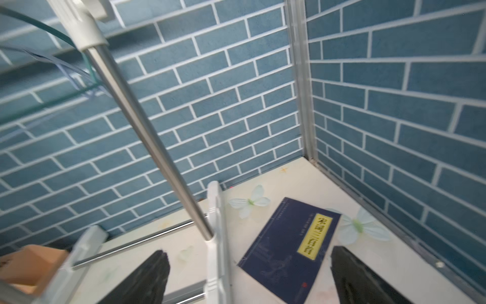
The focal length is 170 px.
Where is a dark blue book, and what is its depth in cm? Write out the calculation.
Location: (286, 250)
Endpoints: (267, 288), (323, 209)
Apparent size = √((323 - 267)² + (288 - 209)²) = 97 px
Actual size ≈ 18.7 cm
Depth = focal length · actual size / apparent size = 170 · 18.7 / 97 = 32.8 cm
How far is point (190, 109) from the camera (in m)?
0.442
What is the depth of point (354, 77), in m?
0.349
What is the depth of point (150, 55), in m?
0.377
